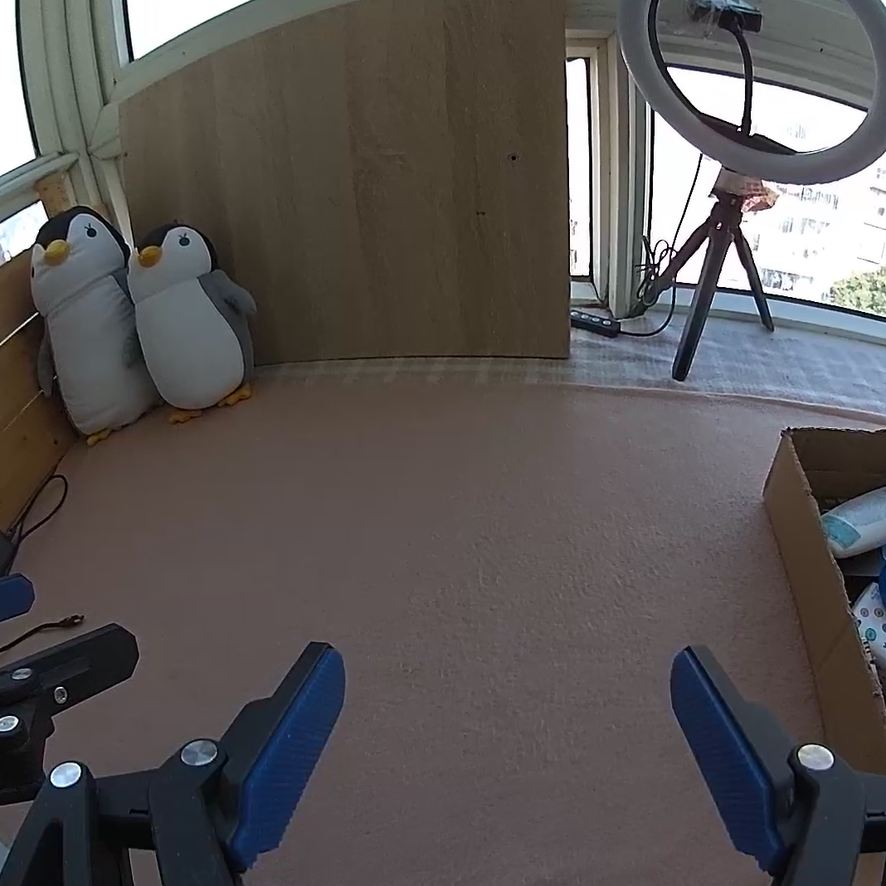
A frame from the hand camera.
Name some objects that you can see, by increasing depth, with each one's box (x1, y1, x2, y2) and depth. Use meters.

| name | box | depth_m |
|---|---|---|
| black tripod | [646, 169, 774, 382] | 0.411 |
| penguin plush toy | [129, 223, 256, 422] | 0.427 |
| black power strip | [570, 309, 621, 338] | 0.536 |

